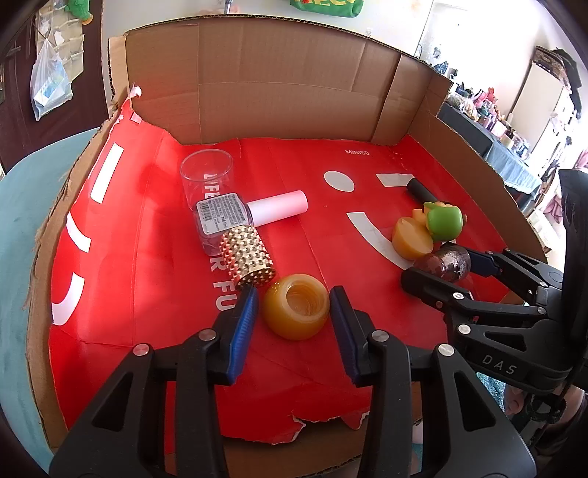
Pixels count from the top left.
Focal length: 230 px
In real life, the gold studded cylinder at [248, 261] is about 36 millimetres long.
